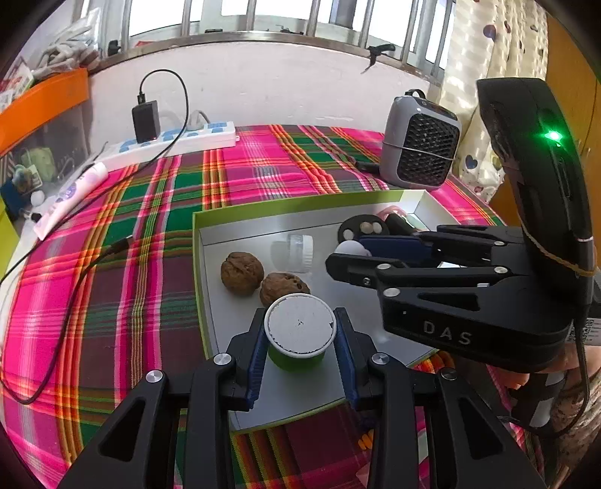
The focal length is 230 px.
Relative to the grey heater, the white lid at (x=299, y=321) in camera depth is closer.
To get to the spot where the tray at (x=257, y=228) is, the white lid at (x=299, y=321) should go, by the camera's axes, 1.4 inches to the left, 2.1 inches up and 3.3 inches forward.
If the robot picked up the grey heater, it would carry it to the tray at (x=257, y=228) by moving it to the left in the frame.
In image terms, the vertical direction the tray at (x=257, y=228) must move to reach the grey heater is up.
